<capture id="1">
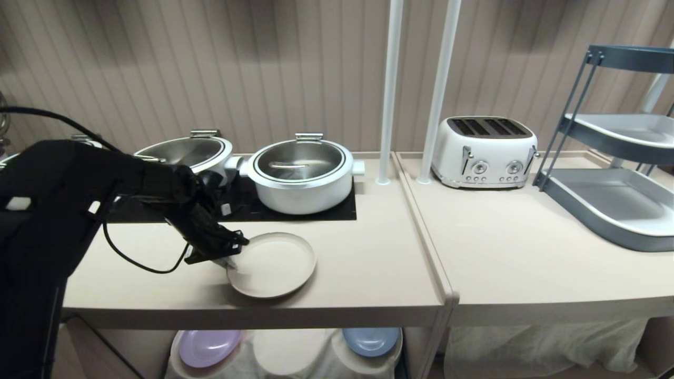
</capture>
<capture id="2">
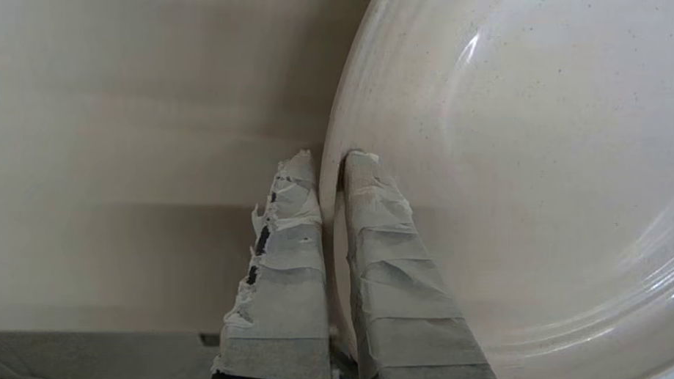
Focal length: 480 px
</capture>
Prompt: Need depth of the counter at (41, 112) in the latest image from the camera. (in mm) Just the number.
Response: 128

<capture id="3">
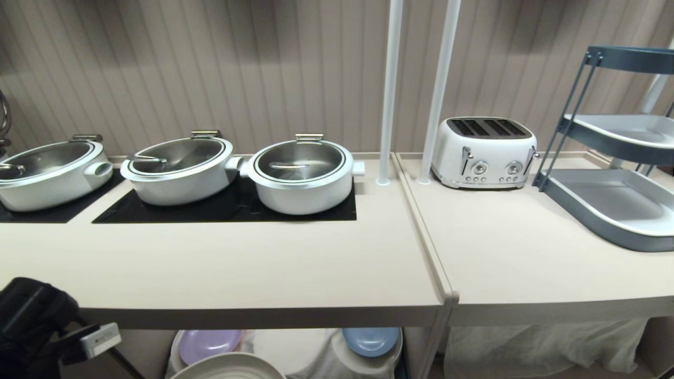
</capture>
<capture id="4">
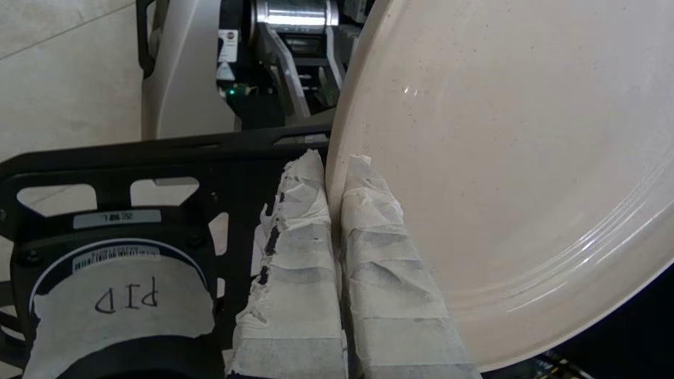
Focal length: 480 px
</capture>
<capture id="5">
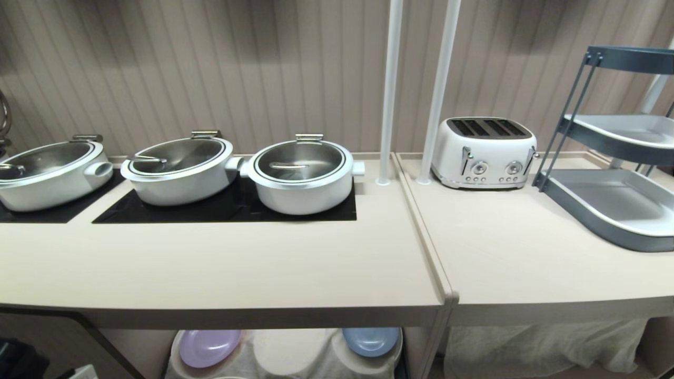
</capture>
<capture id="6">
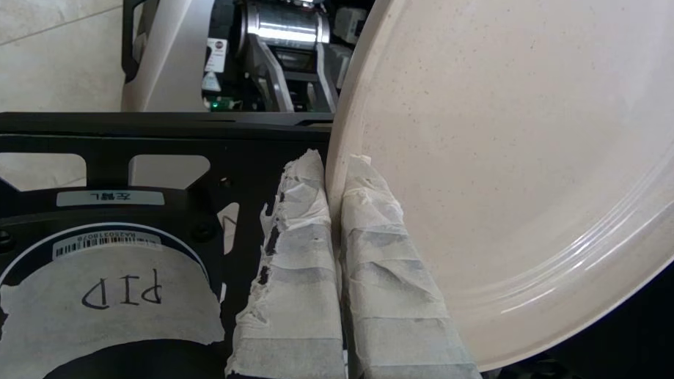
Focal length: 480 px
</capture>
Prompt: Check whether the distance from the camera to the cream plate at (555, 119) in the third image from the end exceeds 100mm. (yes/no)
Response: Yes

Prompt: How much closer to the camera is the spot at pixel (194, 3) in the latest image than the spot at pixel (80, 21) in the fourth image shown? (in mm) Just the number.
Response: 186

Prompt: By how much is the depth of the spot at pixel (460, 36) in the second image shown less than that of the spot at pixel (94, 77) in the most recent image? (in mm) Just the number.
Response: 835

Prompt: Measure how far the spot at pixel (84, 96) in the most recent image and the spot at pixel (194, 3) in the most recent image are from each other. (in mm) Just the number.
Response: 411

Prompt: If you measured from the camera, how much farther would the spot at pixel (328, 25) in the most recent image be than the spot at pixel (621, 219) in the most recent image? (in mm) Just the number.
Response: 713

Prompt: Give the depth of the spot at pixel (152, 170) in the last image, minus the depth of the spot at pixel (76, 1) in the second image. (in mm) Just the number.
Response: 87

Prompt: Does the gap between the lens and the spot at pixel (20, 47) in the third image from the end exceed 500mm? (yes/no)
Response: Yes

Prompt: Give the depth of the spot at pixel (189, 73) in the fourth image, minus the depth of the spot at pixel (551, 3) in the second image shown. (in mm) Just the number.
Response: 693

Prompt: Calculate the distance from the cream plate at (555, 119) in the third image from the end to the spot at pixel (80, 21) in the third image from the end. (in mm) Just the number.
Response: 1030

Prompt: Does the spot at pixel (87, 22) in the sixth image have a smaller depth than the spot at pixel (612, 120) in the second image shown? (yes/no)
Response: No

